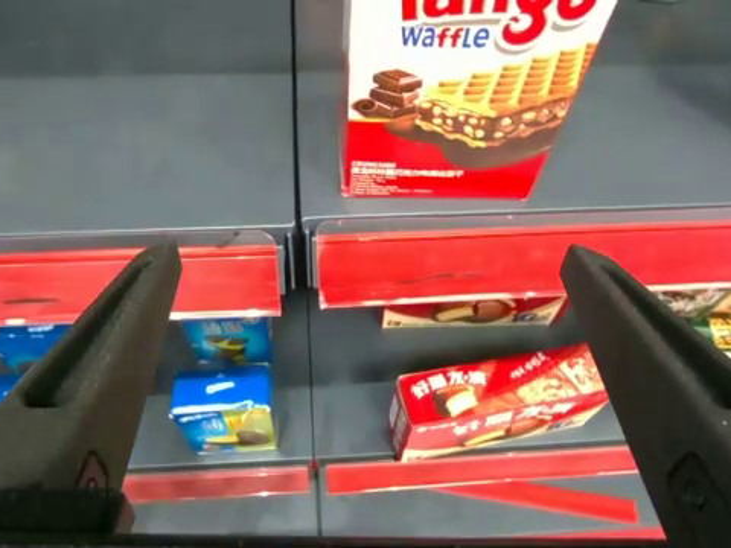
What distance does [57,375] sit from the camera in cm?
7.9

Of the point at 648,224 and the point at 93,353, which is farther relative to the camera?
the point at 648,224

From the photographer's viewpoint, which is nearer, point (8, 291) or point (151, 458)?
point (8, 291)

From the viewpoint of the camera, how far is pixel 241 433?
0.51 meters

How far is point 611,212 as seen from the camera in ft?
0.86

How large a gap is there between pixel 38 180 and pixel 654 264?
1.094ft

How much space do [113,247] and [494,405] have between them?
1.313ft

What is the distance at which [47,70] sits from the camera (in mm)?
318

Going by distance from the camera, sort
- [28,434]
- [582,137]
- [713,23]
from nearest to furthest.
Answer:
1. [28,434]
2. [582,137]
3. [713,23]

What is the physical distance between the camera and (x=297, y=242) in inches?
9.97

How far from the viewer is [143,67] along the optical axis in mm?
322

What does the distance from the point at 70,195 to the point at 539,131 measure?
0.772 ft

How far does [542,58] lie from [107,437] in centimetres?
19.5

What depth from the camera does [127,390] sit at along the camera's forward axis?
90 millimetres

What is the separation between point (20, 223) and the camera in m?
0.24

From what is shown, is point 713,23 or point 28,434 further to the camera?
point 713,23

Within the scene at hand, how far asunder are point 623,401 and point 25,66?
0.39 metres

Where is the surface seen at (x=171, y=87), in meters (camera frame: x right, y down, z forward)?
(-0.125, -0.120, 0.311)

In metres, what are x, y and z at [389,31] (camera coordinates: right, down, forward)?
(0.008, -0.089, 0.183)

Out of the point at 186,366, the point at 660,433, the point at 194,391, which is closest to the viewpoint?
the point at 660,433

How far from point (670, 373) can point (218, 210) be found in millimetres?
212

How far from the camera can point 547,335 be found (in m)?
0.65

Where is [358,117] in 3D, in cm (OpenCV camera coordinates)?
(-0.3, -6.7, 21.4)
